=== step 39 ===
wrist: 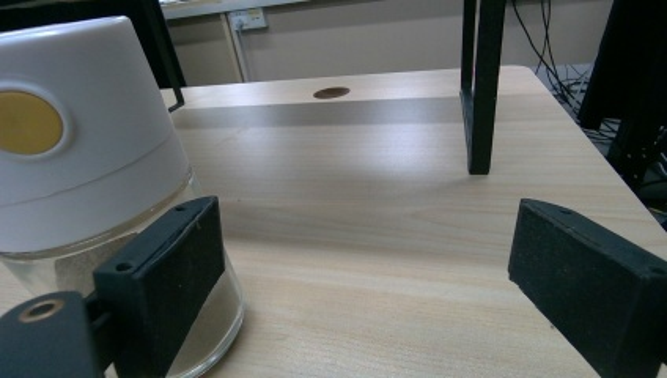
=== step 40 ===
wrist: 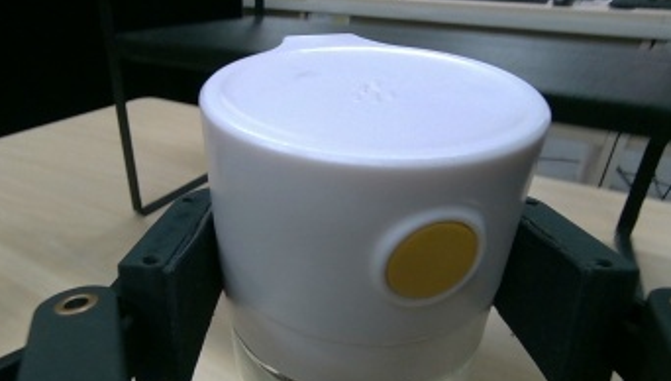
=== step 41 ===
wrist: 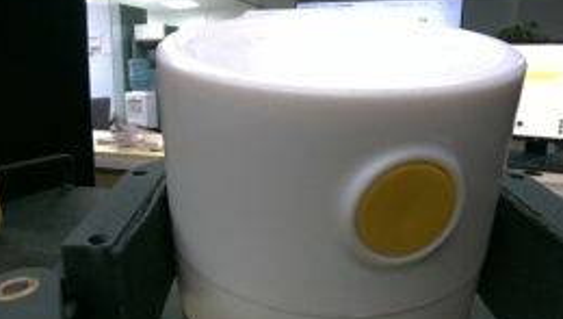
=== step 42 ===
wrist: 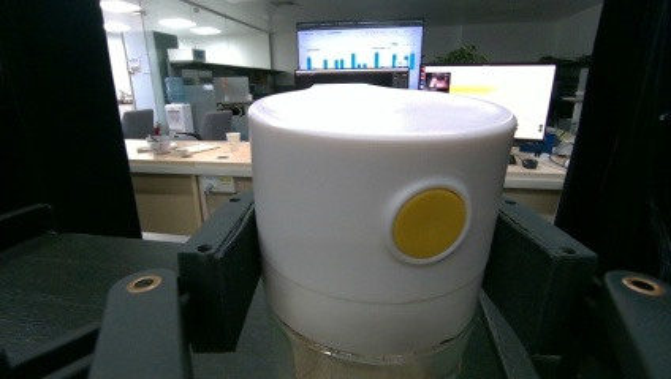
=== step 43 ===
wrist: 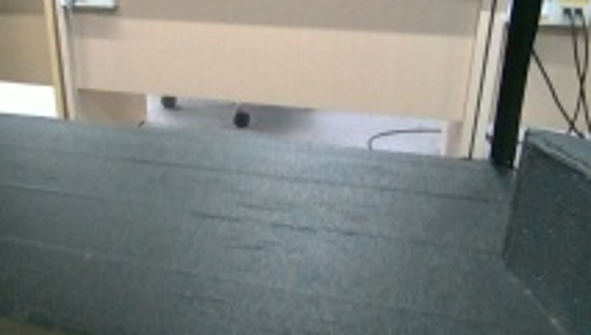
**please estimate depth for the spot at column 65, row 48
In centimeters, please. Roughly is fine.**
around 155 centimeters

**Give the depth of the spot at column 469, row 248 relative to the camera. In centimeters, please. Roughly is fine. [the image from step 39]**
around 24 centimeters

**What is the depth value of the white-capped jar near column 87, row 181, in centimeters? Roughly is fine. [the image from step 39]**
around 13 centimeters

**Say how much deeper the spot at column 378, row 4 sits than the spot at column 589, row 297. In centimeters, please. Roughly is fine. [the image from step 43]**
around 130 centimeters

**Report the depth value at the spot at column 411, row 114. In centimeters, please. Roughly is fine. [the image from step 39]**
around 46 centimeters

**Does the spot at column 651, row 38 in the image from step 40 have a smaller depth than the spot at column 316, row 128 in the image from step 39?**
no

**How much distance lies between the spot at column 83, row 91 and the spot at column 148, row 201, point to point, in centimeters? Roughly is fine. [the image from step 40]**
around 100 centimeters

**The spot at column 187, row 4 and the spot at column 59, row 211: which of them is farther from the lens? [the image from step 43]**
the spot at column 187, row 4

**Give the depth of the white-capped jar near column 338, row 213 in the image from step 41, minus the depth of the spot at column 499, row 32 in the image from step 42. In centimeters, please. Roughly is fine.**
-476 centimeters

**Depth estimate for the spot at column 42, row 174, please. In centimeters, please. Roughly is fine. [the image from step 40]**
around 46 centimeters

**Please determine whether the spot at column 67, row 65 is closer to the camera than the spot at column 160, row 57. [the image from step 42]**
yes

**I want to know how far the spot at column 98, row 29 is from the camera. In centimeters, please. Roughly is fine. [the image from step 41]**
around 504 centimeters

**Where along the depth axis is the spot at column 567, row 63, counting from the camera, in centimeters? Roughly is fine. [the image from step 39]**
around 128 centimeters

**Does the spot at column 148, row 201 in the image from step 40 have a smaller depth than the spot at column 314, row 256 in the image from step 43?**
no

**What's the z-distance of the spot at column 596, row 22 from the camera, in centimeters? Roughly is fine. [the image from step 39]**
around 119 centimeters

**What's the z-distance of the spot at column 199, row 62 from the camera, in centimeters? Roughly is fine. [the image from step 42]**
around 504 centimeters

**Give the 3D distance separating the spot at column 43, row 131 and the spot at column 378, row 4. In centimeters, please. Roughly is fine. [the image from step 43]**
around 116 centimeters

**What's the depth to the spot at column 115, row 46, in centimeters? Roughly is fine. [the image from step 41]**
around 518 centimeters

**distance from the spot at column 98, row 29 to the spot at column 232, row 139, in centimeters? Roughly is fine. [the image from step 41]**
around 554 centimeters

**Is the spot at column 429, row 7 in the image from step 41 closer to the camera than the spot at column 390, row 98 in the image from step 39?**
no

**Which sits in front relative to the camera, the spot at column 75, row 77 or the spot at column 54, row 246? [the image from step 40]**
the spot at column 54, row 246

